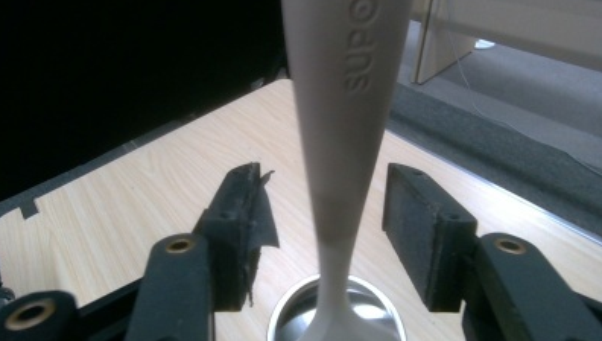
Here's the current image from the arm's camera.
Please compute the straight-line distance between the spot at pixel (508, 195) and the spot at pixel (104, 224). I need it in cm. 60.1 centimetres.
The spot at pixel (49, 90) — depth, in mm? 613 millimetres.
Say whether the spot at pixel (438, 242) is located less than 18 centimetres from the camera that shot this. Yes.
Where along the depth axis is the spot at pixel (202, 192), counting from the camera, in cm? 52.3 centimetres.
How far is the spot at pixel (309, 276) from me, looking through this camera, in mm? 413 millimetres.
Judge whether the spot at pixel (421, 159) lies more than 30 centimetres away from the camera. Yes.
